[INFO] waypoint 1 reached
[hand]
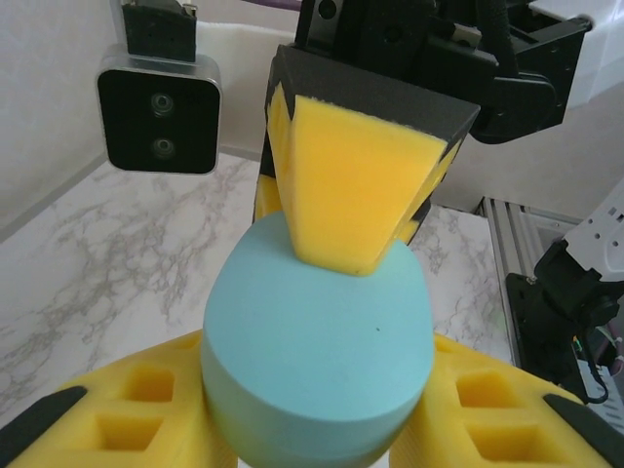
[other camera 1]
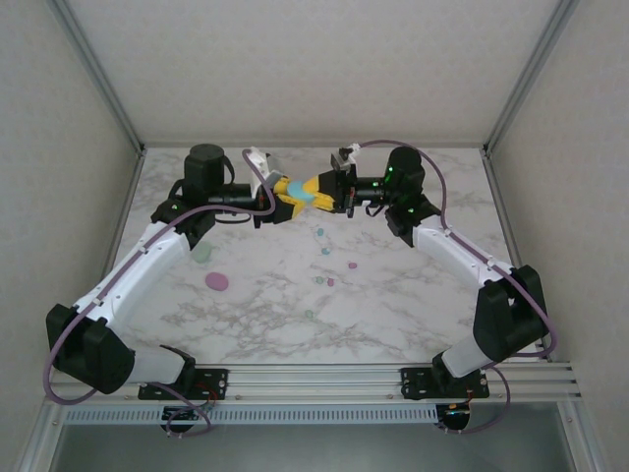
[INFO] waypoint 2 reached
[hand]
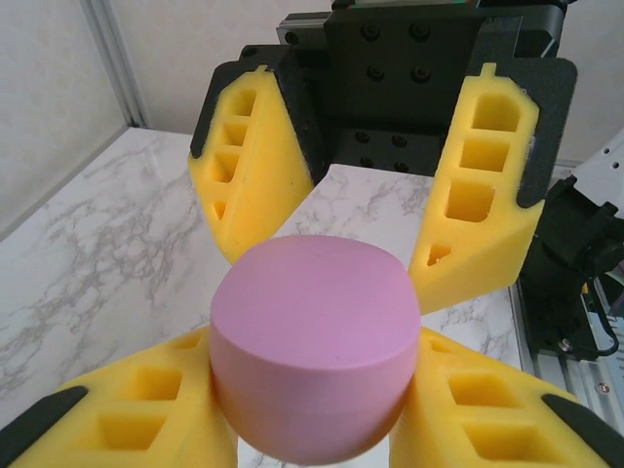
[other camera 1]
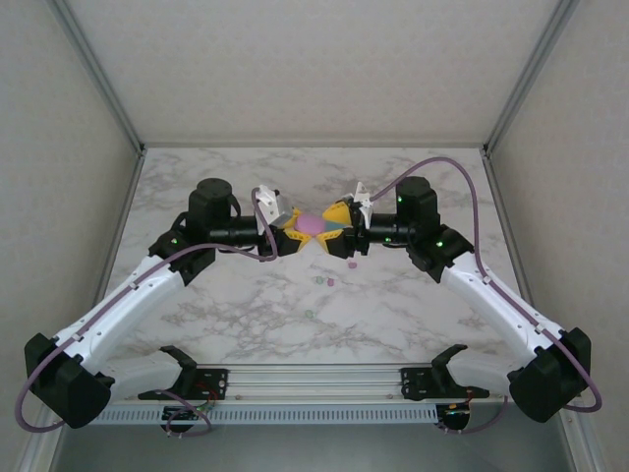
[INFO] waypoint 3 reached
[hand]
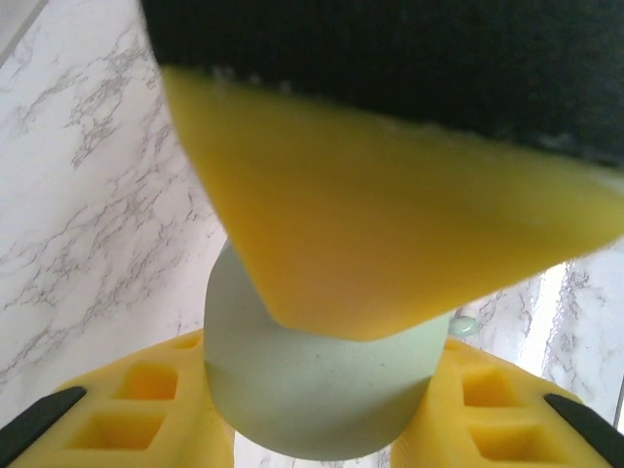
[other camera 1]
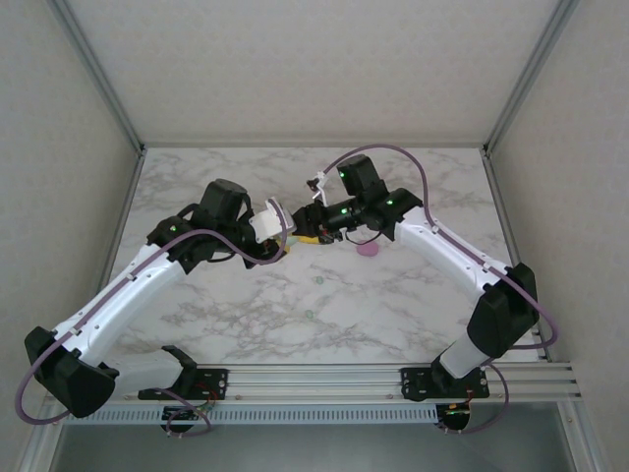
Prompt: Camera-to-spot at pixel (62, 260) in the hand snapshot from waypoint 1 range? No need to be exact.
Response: 0.51 m

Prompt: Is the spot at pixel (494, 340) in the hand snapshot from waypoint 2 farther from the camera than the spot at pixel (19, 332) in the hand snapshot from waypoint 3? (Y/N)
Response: Y

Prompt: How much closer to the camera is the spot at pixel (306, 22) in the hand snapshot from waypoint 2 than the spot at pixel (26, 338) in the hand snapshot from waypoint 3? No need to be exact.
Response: 0.21 m

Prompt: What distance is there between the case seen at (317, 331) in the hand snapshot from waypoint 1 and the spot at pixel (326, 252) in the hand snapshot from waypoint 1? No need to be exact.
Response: 0.02 m

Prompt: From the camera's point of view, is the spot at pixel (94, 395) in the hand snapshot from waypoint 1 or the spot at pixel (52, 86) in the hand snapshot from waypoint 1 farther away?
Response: the spot at pixel (52, 86) in the hand snapshot from waypoint 1

